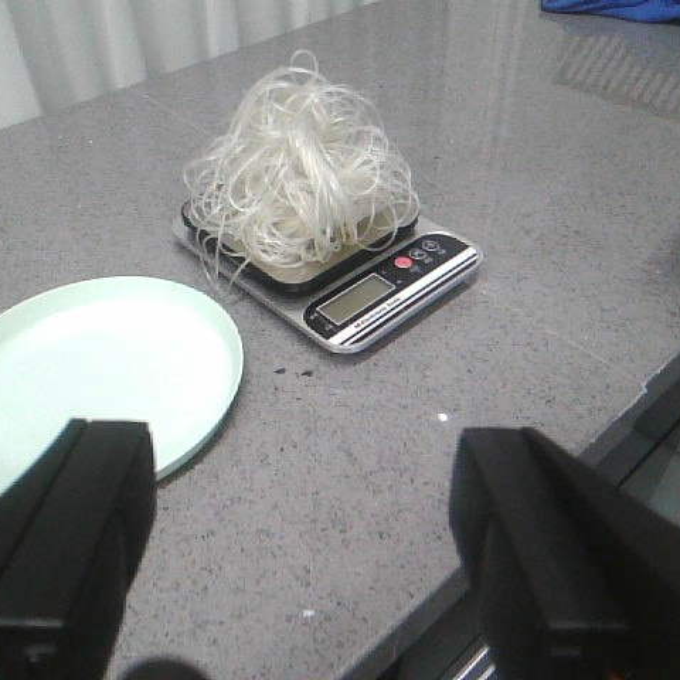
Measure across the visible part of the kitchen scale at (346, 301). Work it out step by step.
True size ≈ 14.9 cm
Edges: (269, 307), (479, 265)
Apparent size = √((479 - 269)² + (307 - 265)²) = 214 px
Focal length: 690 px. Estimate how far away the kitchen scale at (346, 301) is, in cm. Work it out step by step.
Distance from the camera = focal length × true size / apparent size = 690 × 14.9 / 214 = 48.0 cm
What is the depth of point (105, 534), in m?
0.09
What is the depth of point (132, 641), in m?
0.31
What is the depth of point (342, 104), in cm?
47.4
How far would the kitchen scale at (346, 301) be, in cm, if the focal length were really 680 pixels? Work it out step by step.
Distance from the camera = focal length × true size / apparent size = 680 × 14.9 / 214 = 47.3 cm
